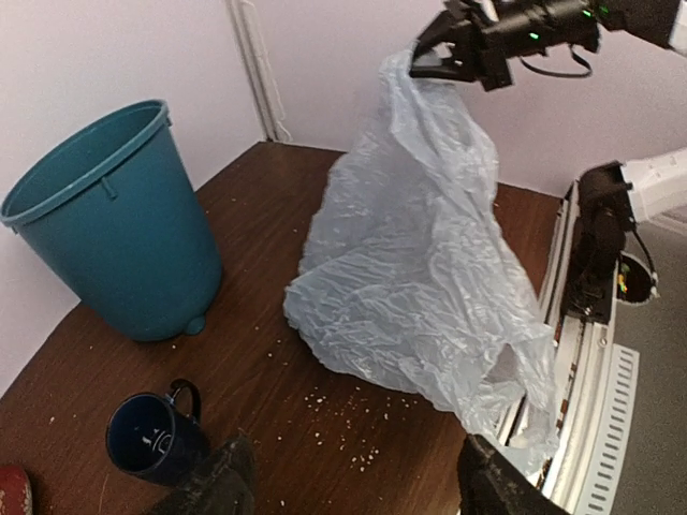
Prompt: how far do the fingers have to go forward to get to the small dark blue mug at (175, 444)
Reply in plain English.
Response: Approx. 127 millimeters.

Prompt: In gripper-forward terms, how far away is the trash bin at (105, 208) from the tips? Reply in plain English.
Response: 222 millimeters forward.

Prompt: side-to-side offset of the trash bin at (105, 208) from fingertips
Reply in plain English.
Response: 240 millimeters to the left, more or less.

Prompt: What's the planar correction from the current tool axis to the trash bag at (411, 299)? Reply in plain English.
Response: The alignment correction needed for the trash bag at (411, 299) in the gripper's frame is 44 millimeters to the right and 52 millimeters down.

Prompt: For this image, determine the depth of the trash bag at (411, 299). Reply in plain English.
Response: Looks like 283 millimeters.

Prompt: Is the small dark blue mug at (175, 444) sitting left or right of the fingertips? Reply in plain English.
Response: Left, that's it.

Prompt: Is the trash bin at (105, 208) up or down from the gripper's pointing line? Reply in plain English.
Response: To aim directly at the trash bin at (105, 208), the end effector must shift, in its own frame, up.

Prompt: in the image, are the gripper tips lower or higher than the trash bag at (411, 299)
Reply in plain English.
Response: In the image, the gripper tips appear lower than the trash bag at (411, 299).

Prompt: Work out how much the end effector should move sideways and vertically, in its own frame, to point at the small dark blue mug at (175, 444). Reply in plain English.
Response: The gripper should go 169 millimeters to the left and 182 millimeters down.

